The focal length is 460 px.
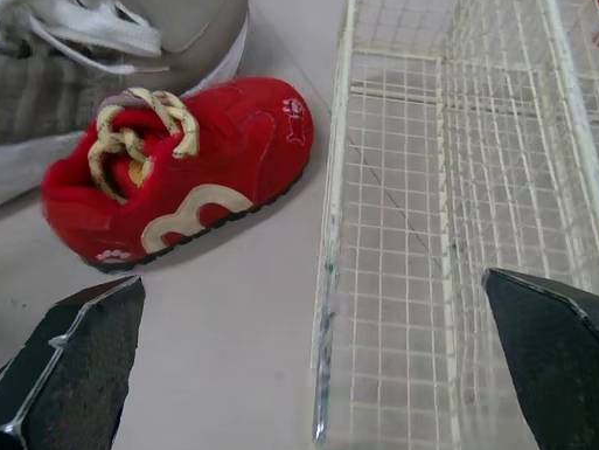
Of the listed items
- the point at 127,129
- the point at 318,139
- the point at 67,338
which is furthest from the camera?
the point at 318,139

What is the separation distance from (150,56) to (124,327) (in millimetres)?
187

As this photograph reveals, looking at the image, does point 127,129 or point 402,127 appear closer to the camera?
point 127,129

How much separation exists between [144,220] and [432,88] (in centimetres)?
21.5

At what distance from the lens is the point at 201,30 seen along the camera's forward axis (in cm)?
25.3

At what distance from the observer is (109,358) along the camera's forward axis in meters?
0.079

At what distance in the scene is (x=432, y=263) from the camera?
260 millimetres

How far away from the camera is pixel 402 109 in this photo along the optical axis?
12.23 inches

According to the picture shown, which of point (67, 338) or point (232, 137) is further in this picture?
point (232, 137)

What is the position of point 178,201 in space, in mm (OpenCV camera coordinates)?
(-61, -12, 226)

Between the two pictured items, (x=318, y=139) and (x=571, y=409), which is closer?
(x=571, y=409)

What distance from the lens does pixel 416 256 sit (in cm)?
26.2

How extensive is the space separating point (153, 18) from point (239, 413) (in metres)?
0.216

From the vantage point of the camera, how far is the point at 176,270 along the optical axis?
0.250m

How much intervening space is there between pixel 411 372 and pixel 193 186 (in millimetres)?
144

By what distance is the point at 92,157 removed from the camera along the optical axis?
0.206 meters

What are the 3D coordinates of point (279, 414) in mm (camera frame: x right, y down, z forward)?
(-10, 91, 217)

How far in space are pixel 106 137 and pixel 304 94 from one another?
0.150 meters

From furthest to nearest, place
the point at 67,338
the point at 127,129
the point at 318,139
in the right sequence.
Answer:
the point at 318,139 → the point at 127,129 → the point at 67,338

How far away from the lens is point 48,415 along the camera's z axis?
0.059m

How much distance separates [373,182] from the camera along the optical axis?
28.3 centimetres

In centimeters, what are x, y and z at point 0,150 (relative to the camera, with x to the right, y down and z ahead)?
(-15.0, -3.8, 22.1)

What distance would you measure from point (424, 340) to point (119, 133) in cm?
18.2
